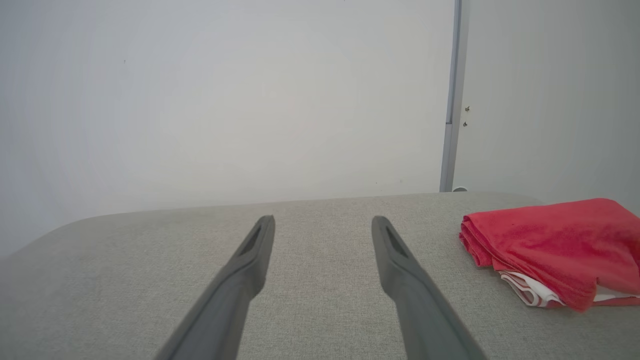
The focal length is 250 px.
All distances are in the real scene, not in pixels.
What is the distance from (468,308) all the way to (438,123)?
475 mm

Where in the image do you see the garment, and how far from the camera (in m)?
(550,247), 0.252 m

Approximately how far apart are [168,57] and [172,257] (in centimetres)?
50.7

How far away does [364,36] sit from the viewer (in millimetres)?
532

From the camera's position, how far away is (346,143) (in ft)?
2.076

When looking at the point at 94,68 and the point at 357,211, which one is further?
the point at 94,68

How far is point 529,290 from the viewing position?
0.226 m

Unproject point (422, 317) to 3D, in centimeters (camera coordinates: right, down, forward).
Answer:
(2.8, 3.2, 6.6)

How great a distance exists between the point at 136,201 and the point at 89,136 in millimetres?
228

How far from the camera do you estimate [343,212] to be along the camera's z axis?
43.0 centimetres

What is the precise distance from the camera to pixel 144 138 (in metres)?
0.693

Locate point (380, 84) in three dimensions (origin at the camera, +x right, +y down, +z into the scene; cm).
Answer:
(14.1, -26.6, 56.7)

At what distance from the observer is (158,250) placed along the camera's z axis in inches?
15.27

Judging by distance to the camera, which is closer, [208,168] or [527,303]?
[527,303]

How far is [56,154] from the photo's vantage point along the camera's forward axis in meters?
0.751

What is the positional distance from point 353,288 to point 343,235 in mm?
100

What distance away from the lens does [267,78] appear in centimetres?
58.8

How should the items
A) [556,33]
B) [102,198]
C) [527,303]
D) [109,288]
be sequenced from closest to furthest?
[527,303], [109,288], [556,33], [102,198]
